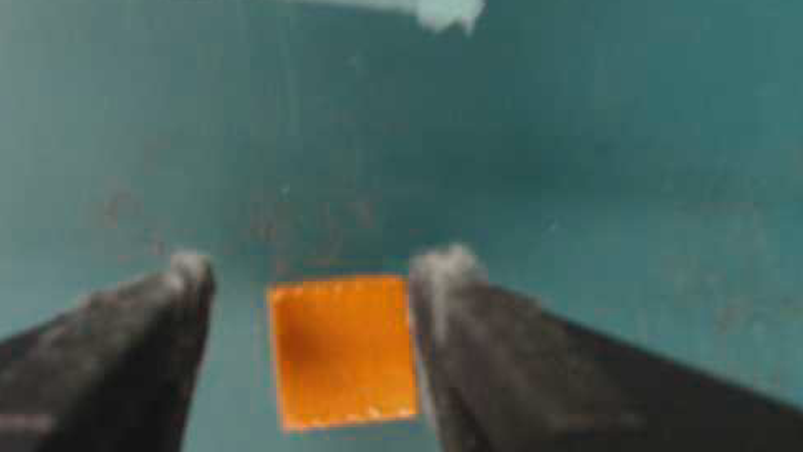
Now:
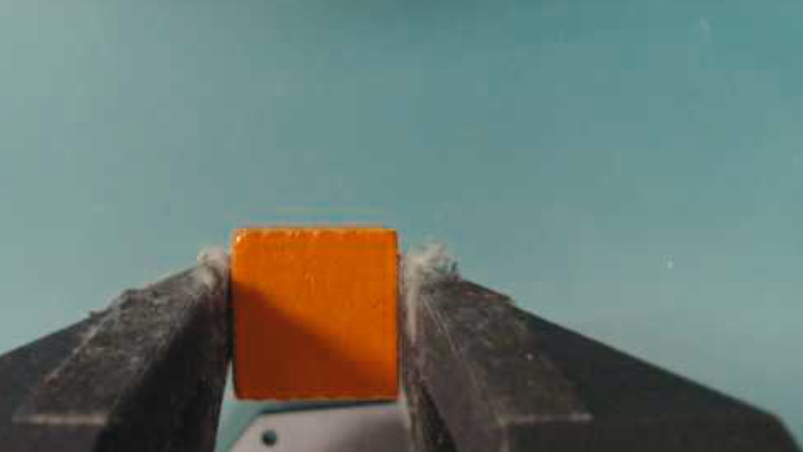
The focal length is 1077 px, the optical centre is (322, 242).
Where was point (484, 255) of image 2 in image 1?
out of view
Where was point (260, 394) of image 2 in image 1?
moved
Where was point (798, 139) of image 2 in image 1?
out of view
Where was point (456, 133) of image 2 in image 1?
out of view
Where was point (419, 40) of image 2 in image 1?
out of view
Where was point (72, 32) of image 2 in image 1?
out of view
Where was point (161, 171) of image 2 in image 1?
out of view
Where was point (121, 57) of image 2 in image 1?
out of view
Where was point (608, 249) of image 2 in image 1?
out of view
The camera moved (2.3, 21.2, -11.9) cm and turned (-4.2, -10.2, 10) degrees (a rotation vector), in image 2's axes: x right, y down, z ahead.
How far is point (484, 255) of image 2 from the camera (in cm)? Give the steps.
Match in image 1: out of view, so can't triangulate
Estimated depth ~ 31.8 cm
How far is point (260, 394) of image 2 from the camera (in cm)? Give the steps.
Match in image 1: it moved, so can't triangulate
Estimated depth ~ 15.4 cm
